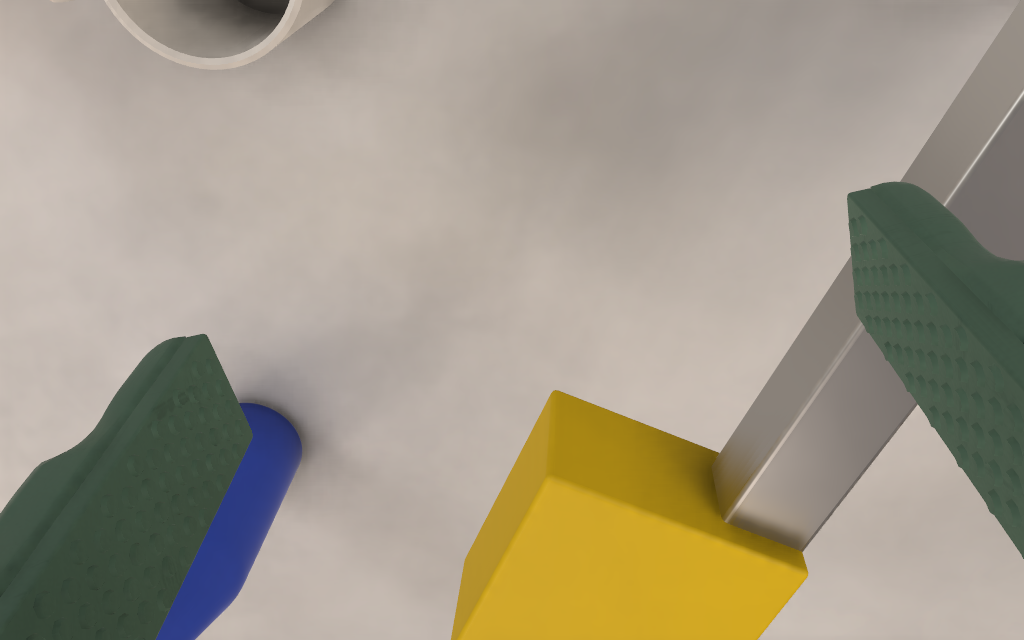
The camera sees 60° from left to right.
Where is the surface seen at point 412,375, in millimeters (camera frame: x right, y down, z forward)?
(-53, 30, 473)

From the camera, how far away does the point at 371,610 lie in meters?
0.56

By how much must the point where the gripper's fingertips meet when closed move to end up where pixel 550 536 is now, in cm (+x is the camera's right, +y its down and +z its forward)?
(1.0, 6.7, 13.1)

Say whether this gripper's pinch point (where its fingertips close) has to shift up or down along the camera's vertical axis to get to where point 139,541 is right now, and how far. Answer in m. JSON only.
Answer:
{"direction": "down", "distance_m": 0.029}

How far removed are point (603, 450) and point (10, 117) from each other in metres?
0.33

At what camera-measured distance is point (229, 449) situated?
0.15m

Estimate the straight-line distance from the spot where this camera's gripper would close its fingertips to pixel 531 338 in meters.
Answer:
0.31

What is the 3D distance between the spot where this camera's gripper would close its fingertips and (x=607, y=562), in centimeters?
15.6

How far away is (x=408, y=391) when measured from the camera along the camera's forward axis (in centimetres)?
47.8

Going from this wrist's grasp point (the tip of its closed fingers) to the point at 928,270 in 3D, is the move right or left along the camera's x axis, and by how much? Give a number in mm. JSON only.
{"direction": "right", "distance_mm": 49}

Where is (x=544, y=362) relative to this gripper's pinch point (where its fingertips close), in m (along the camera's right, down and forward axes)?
(0.015, 0.022, 0.317)

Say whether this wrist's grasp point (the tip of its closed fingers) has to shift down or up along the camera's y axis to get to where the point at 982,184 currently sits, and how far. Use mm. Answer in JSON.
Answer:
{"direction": "up", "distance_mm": 35}

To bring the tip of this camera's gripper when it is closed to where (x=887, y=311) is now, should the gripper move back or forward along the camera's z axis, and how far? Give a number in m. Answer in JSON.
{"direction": "back", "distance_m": 0.021}

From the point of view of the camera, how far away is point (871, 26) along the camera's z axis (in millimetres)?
372

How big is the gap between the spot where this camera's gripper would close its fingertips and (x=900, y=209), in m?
0.06

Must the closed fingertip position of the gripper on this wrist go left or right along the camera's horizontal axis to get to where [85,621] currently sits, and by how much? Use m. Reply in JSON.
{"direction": "left", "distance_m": 0.052}

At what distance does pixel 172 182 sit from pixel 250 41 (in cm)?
12.3

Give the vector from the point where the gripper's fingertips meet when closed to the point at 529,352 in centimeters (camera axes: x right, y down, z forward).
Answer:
(0.7, 1.6, 31.4)

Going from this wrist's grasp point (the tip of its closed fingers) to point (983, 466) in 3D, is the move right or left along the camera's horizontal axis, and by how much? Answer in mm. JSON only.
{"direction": "right", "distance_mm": 51}

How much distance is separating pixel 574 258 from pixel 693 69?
0.342ft
